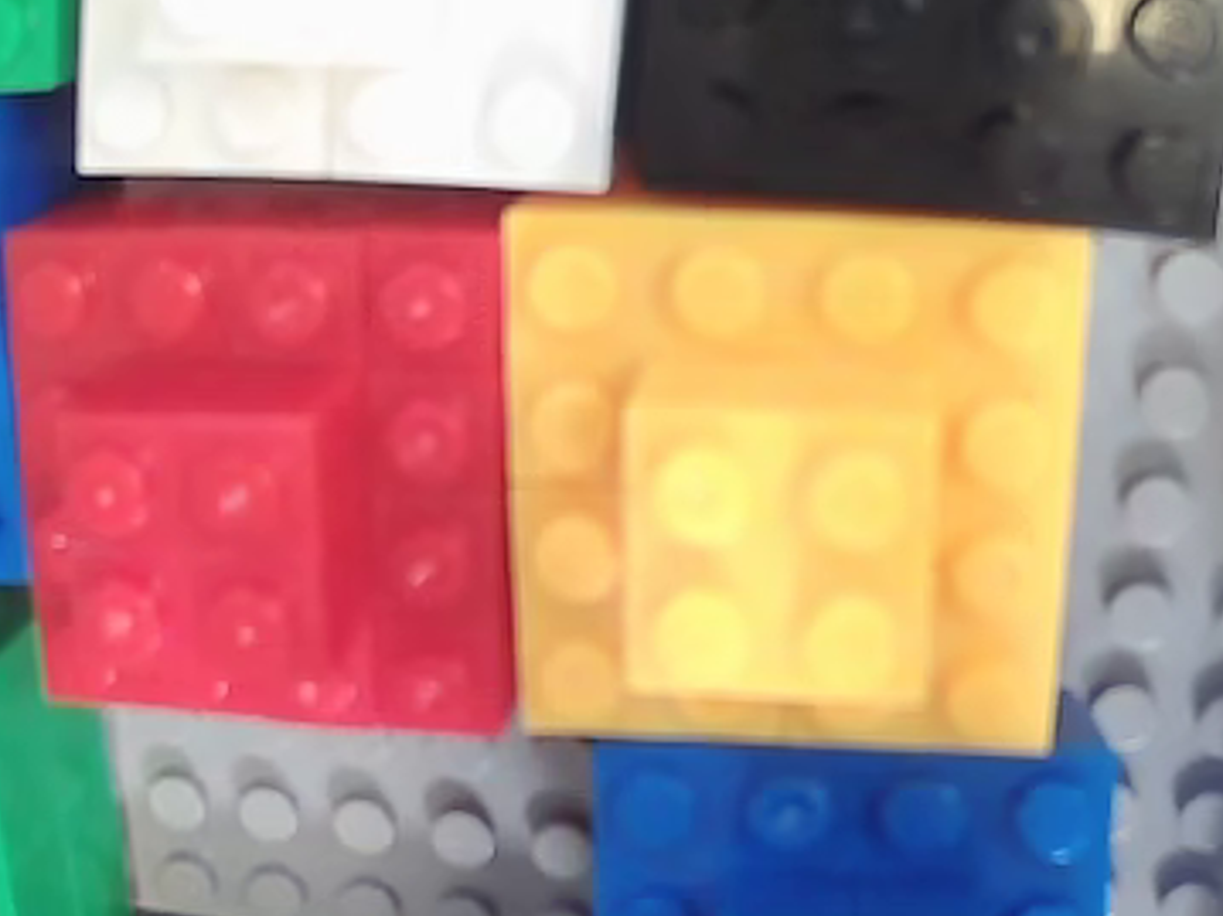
Is the orange brick seen at column 795, row 481 closer to the image's left edge than to its right edge? no
Would it be wrong to say the blue brick seen at column 853, row 890 is in the left half of the picture? yes
Imagine arms parked at each side of the frame. Which arm, left or right, would need to stretch more to reach the blue brick seen at column 853, row 890? left
If the robot was trying to centre the orange brick seen at column 795, row 481, did its aim overshoot to the right? no
